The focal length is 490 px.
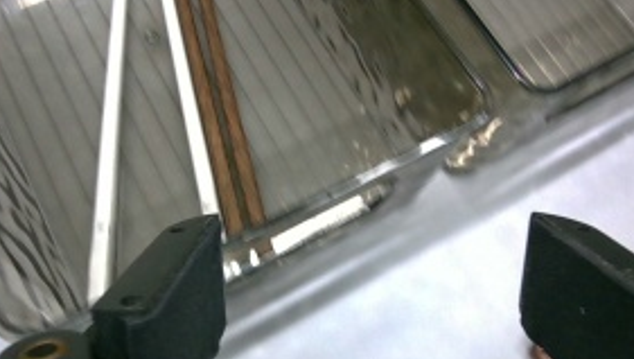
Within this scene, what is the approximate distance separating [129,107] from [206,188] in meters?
0.056

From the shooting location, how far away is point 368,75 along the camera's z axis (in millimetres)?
238

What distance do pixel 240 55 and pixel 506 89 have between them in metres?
0.129

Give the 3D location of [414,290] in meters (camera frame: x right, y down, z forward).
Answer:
(0.042, 0.048, 0.208)

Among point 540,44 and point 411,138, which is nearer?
point 411,138

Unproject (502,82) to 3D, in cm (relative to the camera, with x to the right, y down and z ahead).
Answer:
(6.4, -3.3, 16.8)

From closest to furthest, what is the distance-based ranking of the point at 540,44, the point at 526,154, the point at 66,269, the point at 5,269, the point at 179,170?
the point at 5,269, the point at 66,269, the point at 179,170, the point at 526,154, the point at 540,44

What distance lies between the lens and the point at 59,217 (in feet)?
0.662

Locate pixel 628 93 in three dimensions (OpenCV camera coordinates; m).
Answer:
(0.169, -0.046, 0.260)

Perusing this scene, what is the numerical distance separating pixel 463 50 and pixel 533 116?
0.125 feet

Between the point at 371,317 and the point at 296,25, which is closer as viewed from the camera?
the point at 371,317

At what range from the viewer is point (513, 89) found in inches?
6.49

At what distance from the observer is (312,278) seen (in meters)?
0.206

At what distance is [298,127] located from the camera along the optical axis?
22.9 cm

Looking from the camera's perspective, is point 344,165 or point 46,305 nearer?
point 46,305

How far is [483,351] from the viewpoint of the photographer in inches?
7.90

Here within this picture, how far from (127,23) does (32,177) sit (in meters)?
0.086

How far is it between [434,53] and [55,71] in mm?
169

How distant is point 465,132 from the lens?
153 mm

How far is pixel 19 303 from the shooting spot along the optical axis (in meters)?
0.131

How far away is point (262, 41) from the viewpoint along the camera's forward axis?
245 millimetres

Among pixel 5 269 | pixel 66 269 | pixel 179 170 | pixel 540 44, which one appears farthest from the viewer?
pixel 540 44

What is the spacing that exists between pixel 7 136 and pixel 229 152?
93 millimetres
